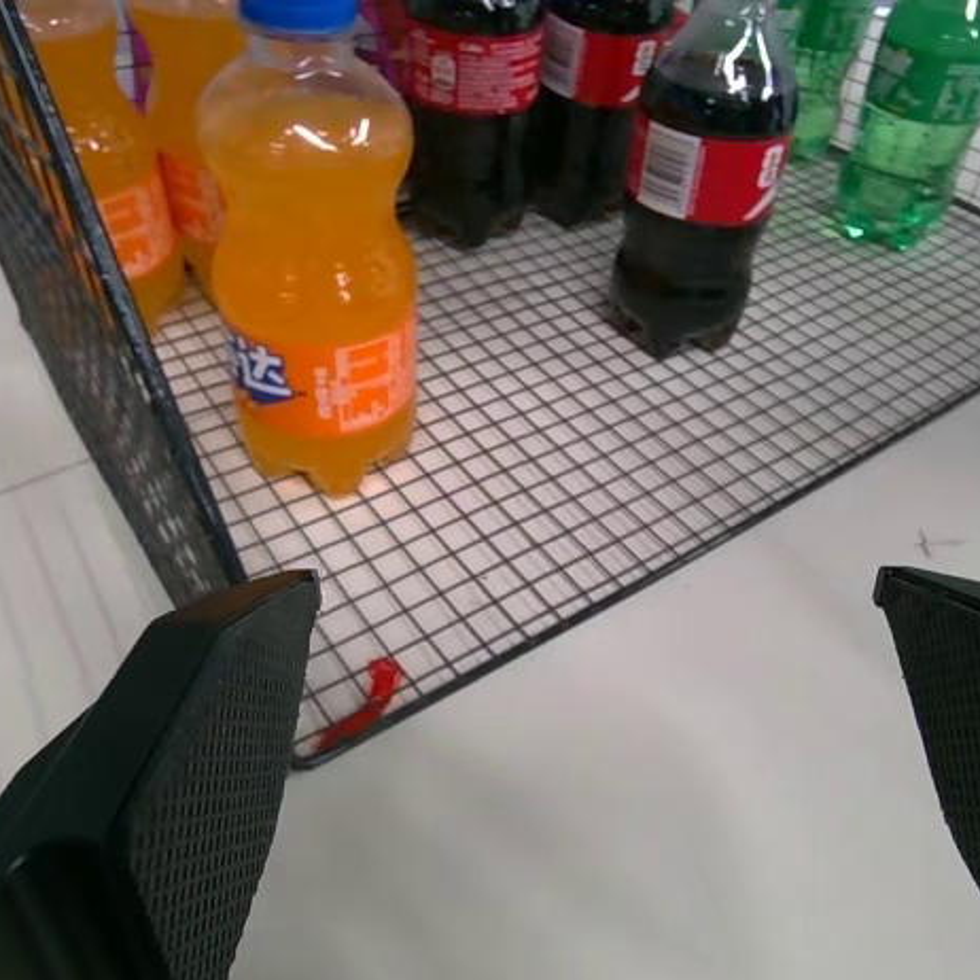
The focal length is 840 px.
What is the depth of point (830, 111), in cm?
48.7
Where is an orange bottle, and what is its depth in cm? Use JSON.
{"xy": [304, 136], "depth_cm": 20.6}
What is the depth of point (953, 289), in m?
0.42
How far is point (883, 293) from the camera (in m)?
0.41
